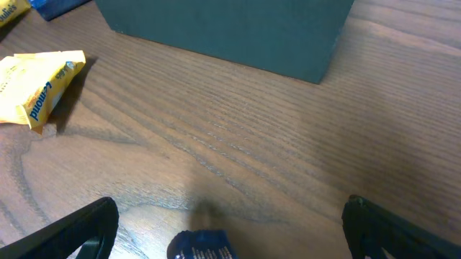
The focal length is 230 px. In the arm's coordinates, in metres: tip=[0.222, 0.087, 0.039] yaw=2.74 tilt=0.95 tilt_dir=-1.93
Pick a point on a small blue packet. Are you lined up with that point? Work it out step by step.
Small blue packet: pixel (202, 244)
Where the gripper would land if it went straight down: (234, 229)
Gap right in the image ≈ -0.015 m
Gap up in the image ≈ -0.010 m
Image right, in the arm's axes = (cos(yaw), sin(yaw)) = (cos(2.74), sin(2.74)) = (-0.920, 0.391)
Image up, in the arm's axes = (-sin(yaw), cos(yaw)) = (-0.391, -0.920)
Move = gap right × image right + gap up × image up = -0.015 × (-0.920, 0.391) + (-0.010) × (-0.391, -0.920) = (0.018, 0.003) m
Target = tip + move = (0.222, 0.087) + (0.018, 0.003) = (0.240, 0.090) m
Length of the move = √(0.018² + 0.003²) = 0.018 m
Lined up (within 0.02 m)? 0.018 < 0.02, so yes
